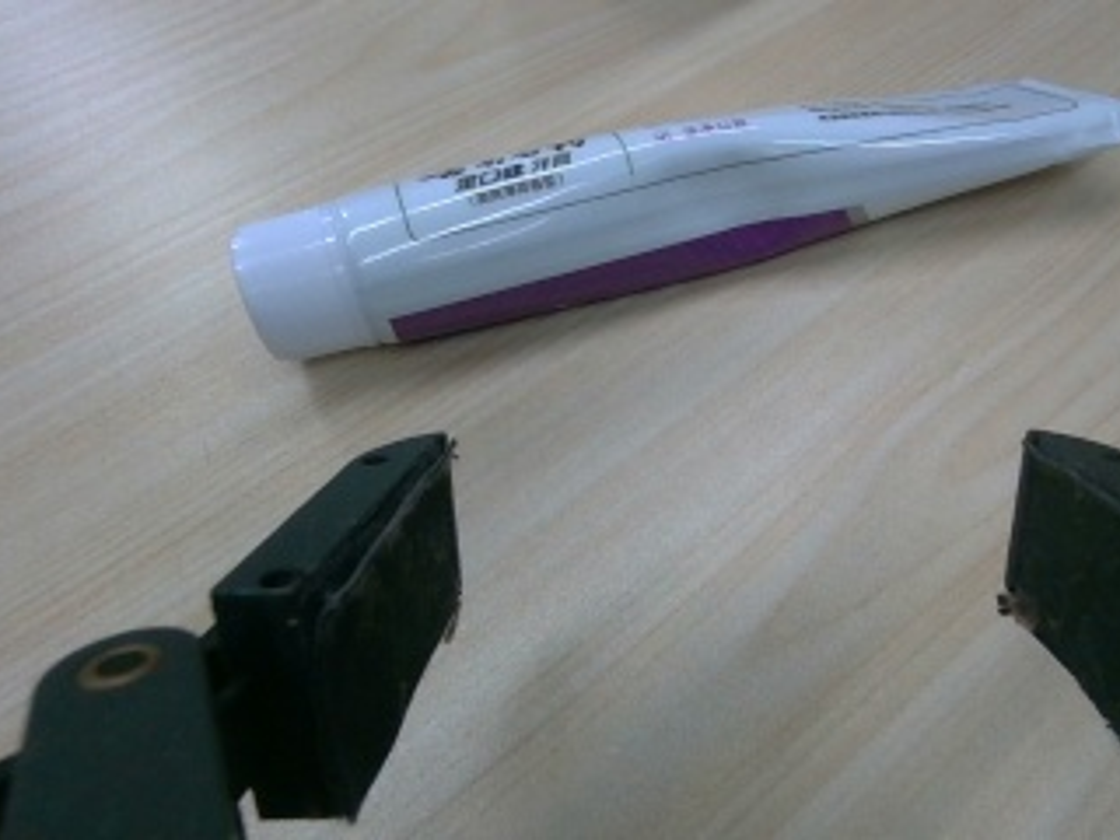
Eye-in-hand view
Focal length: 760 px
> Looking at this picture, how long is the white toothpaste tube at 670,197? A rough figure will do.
Approximately 19 centimetres.
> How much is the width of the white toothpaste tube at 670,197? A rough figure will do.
Approximately 3 centimetres.
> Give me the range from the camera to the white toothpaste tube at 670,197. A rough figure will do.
Approximately 15 centimetres.
